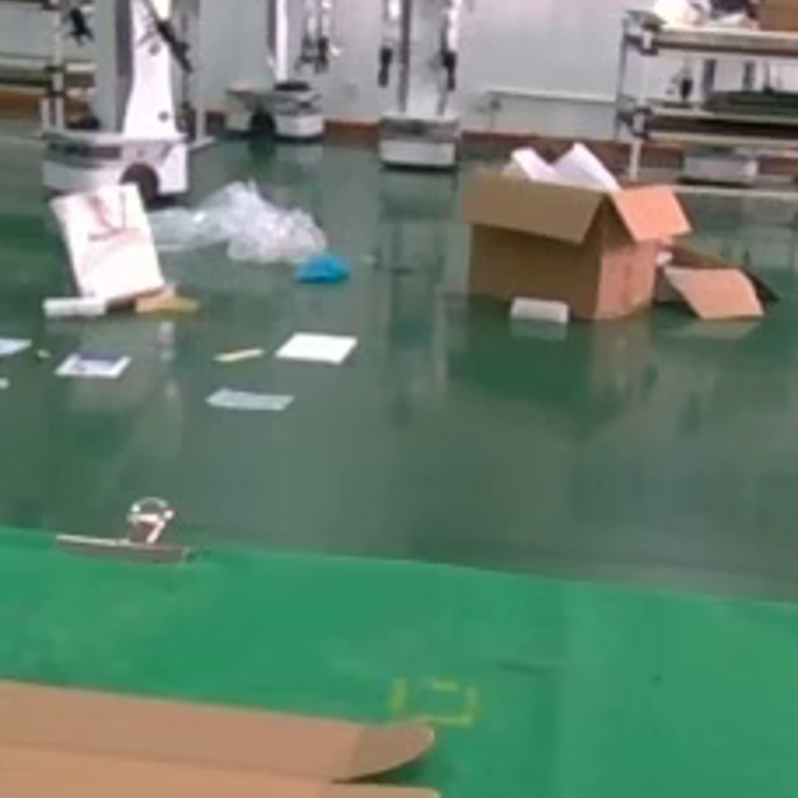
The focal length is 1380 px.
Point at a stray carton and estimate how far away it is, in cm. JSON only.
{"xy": [572, 246], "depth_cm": 405.5}
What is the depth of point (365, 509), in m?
2.835
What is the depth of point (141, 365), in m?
3.526
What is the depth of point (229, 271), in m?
4.397
